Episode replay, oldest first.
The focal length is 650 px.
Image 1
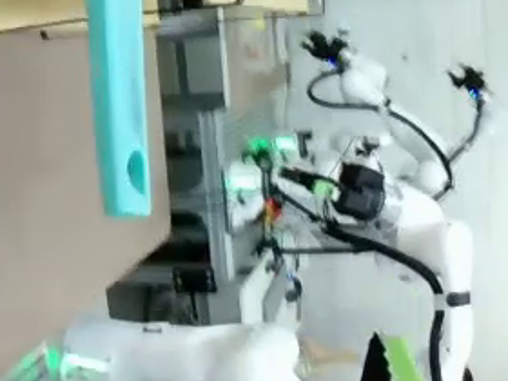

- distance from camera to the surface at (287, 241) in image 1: 2.83 metres.
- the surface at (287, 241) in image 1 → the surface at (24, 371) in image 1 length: 1.92 metres.
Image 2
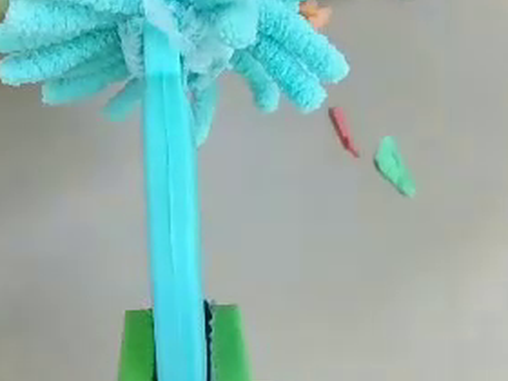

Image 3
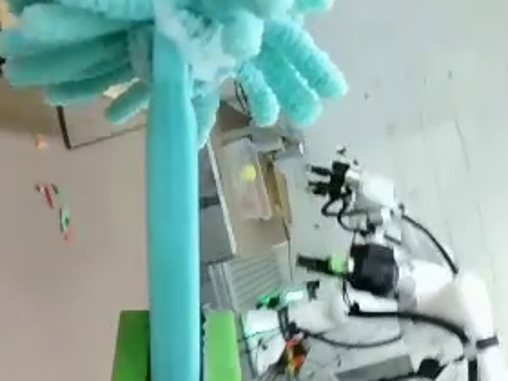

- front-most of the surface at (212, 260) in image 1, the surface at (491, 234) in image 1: The surface at (212, 260) in image 1.
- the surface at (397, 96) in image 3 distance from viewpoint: 3.72 metres.
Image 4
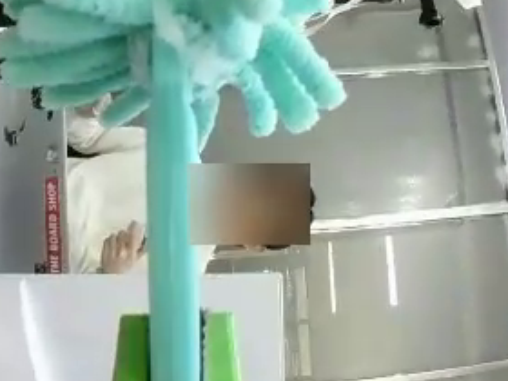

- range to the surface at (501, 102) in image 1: 3.42 metres.
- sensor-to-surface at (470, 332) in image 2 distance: 0.42 metres.
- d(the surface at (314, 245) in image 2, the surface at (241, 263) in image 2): 0.05 metres.
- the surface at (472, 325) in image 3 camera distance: 1.09 metres.
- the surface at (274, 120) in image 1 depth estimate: 2.92 metres.
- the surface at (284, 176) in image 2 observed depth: 0.36 metres.
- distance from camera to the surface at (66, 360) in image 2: 0.31 metres.
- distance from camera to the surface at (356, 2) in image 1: 3.54 metres.
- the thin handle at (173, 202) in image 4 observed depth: 0.12 metres.
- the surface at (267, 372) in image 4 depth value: 0.56 metres.
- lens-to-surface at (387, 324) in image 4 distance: 2.44 metres.
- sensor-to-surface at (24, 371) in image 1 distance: 0.98 metres.
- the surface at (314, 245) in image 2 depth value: 0.37 metres.
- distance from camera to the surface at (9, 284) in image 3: 0.69 metres.
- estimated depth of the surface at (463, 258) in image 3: 3.59 metres.
